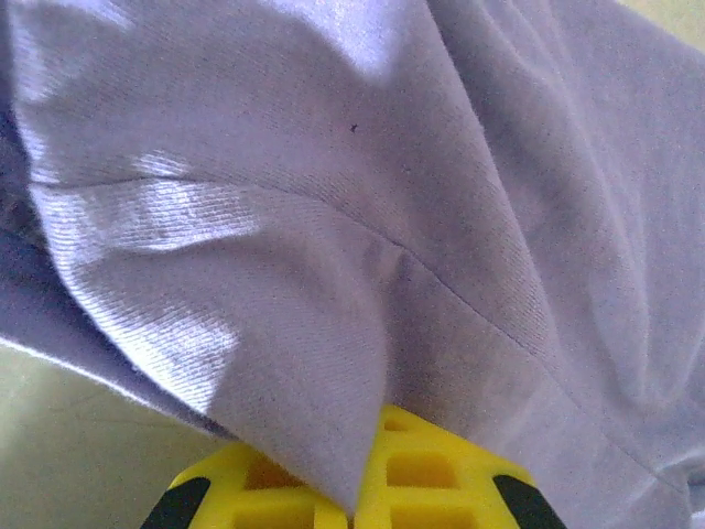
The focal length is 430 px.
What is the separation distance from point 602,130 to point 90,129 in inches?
4.74

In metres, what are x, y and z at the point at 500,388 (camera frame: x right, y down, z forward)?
(0.032, 0.026, 0.090)

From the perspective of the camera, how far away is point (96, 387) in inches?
2.91

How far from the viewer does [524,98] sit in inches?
3.76

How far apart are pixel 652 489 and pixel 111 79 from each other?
6.80 inches

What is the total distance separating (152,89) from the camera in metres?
0.067

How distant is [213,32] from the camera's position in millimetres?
70

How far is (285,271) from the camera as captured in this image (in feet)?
0.229

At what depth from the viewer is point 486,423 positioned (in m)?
0.091

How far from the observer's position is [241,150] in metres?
0.069

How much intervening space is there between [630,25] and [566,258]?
69mm

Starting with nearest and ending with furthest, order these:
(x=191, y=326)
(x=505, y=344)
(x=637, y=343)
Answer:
(x=191, y=326)
(x=505, y=344)
(x=637, y=343)

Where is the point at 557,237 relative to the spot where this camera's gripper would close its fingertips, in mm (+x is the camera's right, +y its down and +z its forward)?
(51, -42, 13)

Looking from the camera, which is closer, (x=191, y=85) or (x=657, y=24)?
(x=191, y=85)

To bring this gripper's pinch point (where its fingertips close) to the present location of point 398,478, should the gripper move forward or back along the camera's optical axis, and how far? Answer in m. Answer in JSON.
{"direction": "back", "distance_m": 0.022}

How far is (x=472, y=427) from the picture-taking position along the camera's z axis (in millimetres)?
91

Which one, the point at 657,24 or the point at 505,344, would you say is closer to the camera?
the point at 505,344

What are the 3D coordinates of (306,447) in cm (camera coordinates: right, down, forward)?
(-0.6, 2.6, 6.3)

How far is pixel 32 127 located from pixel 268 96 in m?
0.035

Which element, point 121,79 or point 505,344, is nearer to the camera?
point 121,79

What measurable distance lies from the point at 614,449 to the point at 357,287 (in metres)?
0.096

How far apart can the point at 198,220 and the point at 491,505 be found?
0.057 m

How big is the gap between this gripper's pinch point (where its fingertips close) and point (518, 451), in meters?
0.040

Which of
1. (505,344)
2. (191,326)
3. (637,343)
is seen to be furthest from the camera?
(637,343)

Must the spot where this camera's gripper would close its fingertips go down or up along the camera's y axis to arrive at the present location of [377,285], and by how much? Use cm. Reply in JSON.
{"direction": "up", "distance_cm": 3.1}

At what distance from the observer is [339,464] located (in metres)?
0.066

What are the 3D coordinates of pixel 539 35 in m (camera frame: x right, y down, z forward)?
(0.047, -0.056, 0.104)
